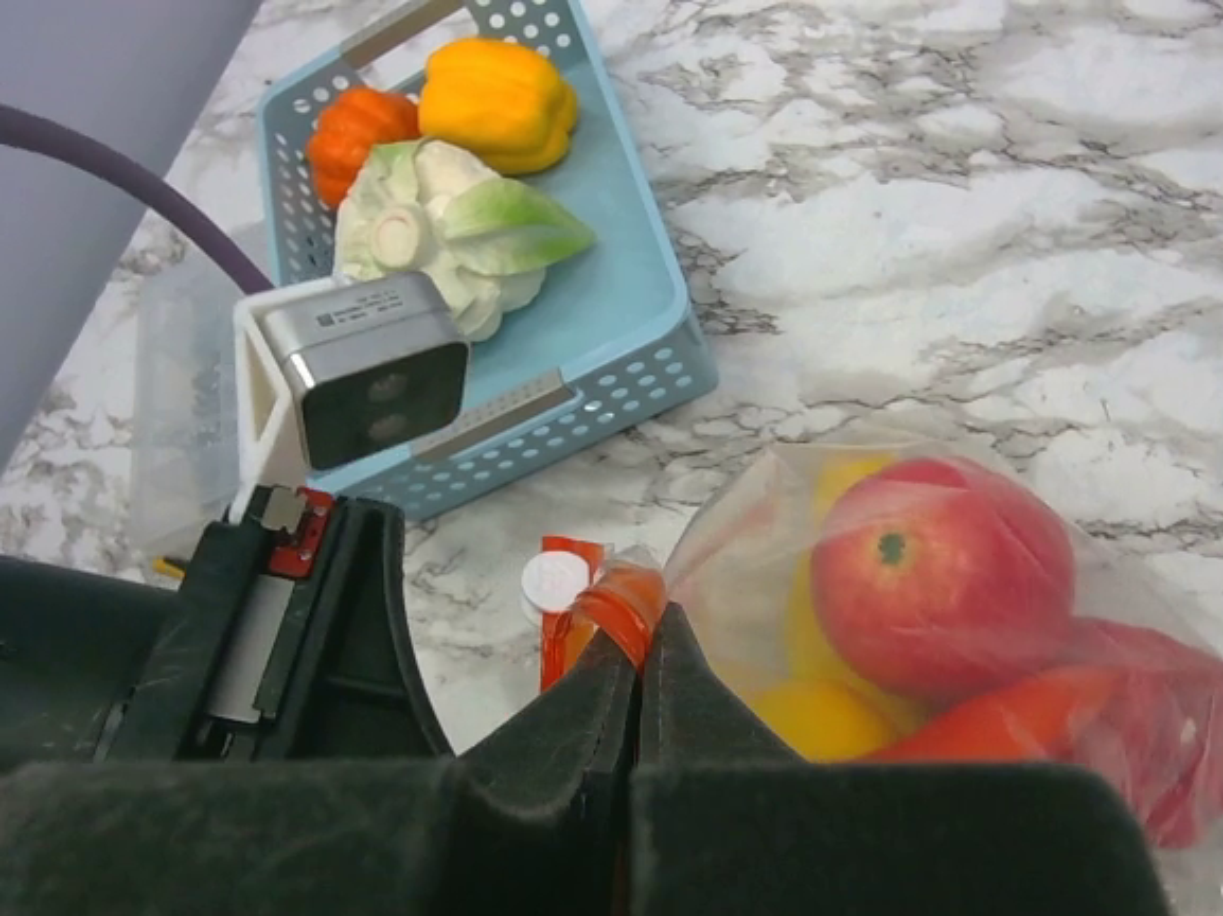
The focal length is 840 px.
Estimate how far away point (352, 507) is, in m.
0.177
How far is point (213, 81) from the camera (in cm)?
73.3
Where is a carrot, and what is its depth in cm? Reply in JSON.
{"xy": [1029, 719], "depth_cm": 26.9}
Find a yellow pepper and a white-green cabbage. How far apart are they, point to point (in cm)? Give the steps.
Yellow pepper: at (497, 100), depth ≈ 46.8 cm
White-green cabbage: at (427, 206), depth ≈ 43.7 cm
Difference across the image ≈ 7.8 cm
Depth difference = 46.8 - 43.7 = 3.1 cm
Total distance = √(difference across the image² + depth difference²) = √(7.8² + 3.1²) = 8.4 cm
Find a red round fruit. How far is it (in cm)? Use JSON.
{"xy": [940, 560], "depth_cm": 26.8}
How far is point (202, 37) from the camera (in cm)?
71.7
